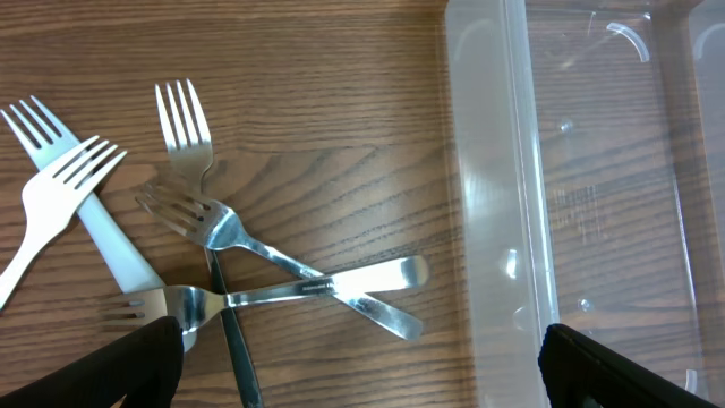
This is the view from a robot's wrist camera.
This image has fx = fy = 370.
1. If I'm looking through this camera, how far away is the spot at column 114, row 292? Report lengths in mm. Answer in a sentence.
From the lens, the spot at column 114, row 292 is about 202mm away.
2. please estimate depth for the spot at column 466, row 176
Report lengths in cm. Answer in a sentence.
The spot at column 466, row 176 is at a depth of 23.6cm.
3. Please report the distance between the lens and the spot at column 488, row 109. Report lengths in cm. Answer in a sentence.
The spot at column 488, row 109 has a depth from the camera of 18.7cm.
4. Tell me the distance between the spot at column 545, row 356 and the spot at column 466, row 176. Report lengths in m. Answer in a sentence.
The vector from the spot at column 545, row 356 to the spot at column 466, row 176 has a length of 0.155m.
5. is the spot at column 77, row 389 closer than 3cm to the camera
No.
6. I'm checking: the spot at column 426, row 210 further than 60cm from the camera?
No.
